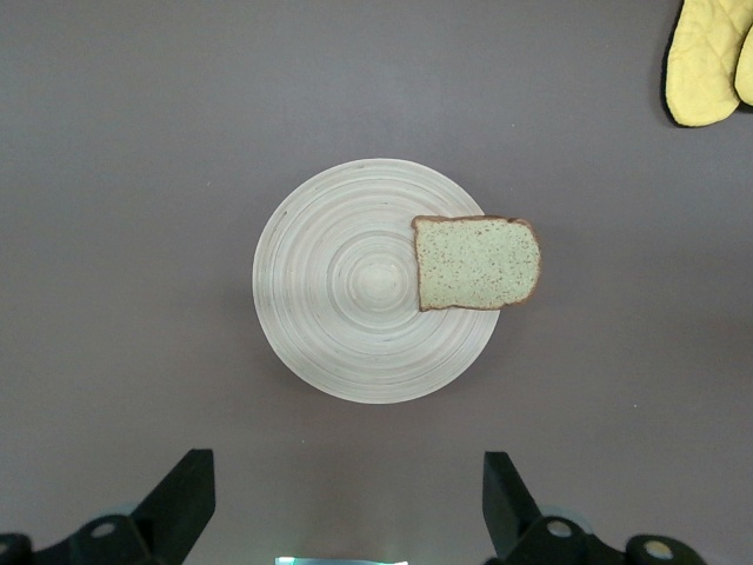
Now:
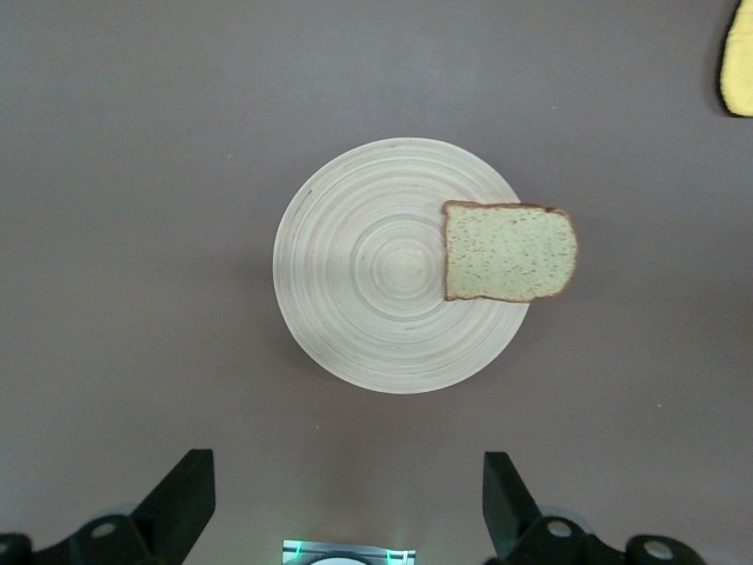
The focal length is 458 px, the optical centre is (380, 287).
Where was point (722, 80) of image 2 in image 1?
[667, 94]
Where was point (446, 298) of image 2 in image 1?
[420, 309]
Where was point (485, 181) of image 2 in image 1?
[450, 196]
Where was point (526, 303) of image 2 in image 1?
[496, 310]
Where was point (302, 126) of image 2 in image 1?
[277, 152]
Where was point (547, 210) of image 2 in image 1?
[510, 220]
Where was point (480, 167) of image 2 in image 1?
[445, 183]
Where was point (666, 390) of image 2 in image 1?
[641, 389]
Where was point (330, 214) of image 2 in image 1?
[305, 234]
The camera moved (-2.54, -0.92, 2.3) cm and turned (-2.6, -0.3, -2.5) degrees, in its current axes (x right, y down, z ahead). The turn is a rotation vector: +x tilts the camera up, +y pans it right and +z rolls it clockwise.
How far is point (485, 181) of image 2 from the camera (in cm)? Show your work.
In image 1: (450, 196)
Lens distortion: small
Without the rotation = (450, 196) rotated by (2.6, 0.3, 2.5) degrees = (458, 177)
Disparity in x = 458 - 485 = -27 px
Pixels from centre = 458 - 380 = 78 px
Depth = (focal length * move right - pixels from centre * move ahead) / disparity = (458 * (-2.54) - 78 * 2.3) / (-27) = (-1163.32 - 179.4) / (-27) = -1342.72 / (-27) = 49.7 cm
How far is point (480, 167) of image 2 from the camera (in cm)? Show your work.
In image 1: (445, 183)
Lens distortion: small
Without the rotation = (445, 183) rotated by (2.6, 0.3, 2.5) degrees = (453, 164)
Disparity in x = 453 - 480 = -27 px
Pixels from centre = 453 - 380 = 73 px
Depth = (focal length * move right - pixels from centre * move ahead) / disparity = (458 * (-2.54) - 73 * 2.3) / (-27) = (-1163.32 - 167.9) / (-27) = -1331.22 / (-27) = 49.3 cm
